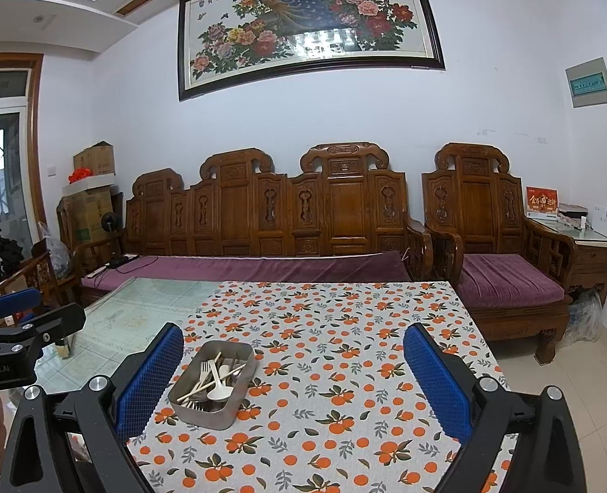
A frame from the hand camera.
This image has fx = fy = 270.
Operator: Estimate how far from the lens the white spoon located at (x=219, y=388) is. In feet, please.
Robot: 1.5
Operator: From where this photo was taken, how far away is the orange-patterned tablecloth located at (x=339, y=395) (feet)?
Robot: 1.5
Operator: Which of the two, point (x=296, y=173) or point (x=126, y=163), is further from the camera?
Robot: point (x=126, y=163)
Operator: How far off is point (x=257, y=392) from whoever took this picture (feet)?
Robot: 1.6
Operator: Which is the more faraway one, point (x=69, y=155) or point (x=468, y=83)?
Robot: point (x=69, y=155)
